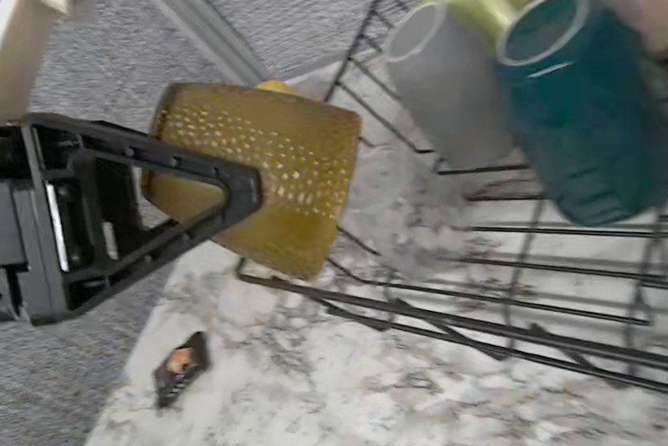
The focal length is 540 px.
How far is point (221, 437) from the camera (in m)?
0.55
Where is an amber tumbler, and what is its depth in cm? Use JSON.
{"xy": [293, 137], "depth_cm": 21.9}
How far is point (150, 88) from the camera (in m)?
0.83
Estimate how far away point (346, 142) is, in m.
0.22
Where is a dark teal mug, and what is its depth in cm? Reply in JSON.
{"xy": [596, 133], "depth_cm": 27.2}
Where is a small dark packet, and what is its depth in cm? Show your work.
Location: (185, 364)
Edge pixels: (157, 392), (206, 343)
Apparent size = sqrt((206 - 157)^2 + (392 - 343)^2) = 69 px
True size ≈ 7.9 cm
Distance = focal length * true size / apparent size = 540 * 7.9 / 69 = 61.8 cm
